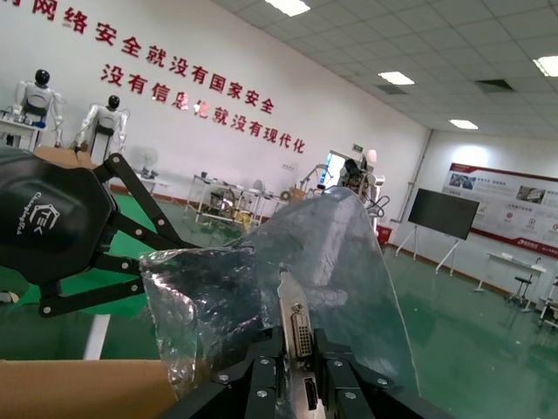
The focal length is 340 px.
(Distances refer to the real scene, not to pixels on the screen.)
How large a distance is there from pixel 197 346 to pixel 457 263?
7.304 metres

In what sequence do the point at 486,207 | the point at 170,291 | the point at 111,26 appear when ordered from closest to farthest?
the point at 170,291, the point at 111,26, the point at 486,207

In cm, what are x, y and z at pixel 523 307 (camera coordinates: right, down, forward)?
(399.9, 158.0, 556.9)

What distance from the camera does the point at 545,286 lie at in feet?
18.227

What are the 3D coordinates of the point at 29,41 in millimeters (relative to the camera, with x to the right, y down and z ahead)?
(-3168, -2143, 4255)

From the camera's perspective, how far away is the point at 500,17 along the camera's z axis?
3.535 m

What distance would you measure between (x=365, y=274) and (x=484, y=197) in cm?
737.8

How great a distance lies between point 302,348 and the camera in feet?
0.469

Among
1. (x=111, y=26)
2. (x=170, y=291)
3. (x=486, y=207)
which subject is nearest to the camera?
(x=170, y=291)

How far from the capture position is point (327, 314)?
0.171m

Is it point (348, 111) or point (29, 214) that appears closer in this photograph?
point (29, 214)

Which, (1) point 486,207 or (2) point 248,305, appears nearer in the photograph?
(2) point 248,305

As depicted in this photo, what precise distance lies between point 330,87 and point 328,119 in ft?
1.859

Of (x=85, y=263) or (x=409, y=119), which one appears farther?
(x=409, y=119)

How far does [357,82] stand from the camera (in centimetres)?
633.3

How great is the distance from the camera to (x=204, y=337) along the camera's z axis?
0.509 ft

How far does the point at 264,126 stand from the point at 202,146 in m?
1.126

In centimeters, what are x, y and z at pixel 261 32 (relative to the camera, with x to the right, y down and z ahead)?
(-30.6, -290.1, 550.9)

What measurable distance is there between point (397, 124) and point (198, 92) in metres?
4.093

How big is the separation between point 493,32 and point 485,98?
5.806 feet

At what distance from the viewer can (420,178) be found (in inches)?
290.44

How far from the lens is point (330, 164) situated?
6426 millimetres

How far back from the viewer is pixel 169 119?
5232 millimetres
